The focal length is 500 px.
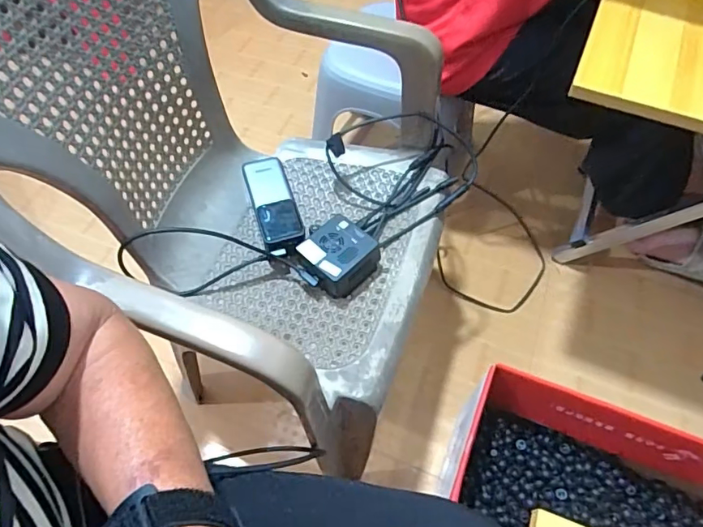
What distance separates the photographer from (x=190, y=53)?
23.45 inches

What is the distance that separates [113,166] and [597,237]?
31.62 inches

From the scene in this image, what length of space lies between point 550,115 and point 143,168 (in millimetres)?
609

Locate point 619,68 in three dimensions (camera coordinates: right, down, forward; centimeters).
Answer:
(28.6, -20.8, 53.5)

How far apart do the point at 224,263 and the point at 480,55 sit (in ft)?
1.556

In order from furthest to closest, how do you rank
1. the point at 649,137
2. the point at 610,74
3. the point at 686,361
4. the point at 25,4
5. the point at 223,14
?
the point at 223,14 > the point at 686,361 > the point at 649,137 > the point at 610,74 > the point at 25,4

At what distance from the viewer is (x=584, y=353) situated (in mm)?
916

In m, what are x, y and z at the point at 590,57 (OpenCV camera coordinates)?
(0.260, -0.224, 0.544)

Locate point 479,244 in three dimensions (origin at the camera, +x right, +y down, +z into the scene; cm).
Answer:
(26.1, -3.9, 102.2)

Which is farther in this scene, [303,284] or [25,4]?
[303,284]

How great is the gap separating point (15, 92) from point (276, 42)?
1.085 meters

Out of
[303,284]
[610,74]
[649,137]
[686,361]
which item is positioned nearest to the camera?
[610,74]

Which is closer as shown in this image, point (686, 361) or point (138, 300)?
point (138, 300)

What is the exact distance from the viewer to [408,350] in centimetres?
89.8

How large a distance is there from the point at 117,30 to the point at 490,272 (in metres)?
0.756

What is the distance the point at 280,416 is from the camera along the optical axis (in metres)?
0.842

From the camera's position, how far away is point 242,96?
1.288 m

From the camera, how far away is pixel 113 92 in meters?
0.523

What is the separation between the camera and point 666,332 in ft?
3.066

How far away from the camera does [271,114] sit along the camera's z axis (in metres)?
1.228

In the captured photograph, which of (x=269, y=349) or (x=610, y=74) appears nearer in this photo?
(x=269, y=349)

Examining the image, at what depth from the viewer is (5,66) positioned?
1.332 ft

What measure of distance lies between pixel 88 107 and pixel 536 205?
90.0cm
